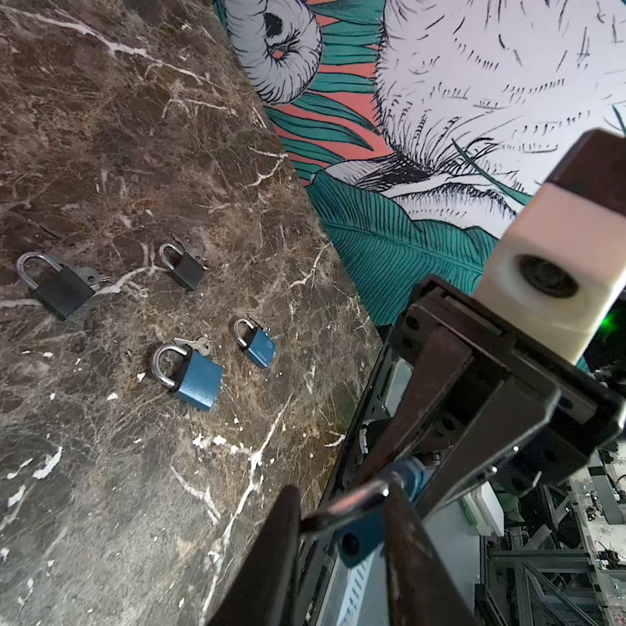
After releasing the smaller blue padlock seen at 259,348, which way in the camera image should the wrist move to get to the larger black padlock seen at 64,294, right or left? Left
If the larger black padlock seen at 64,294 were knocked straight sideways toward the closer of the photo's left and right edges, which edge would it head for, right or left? Left
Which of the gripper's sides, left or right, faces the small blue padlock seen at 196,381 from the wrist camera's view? Left
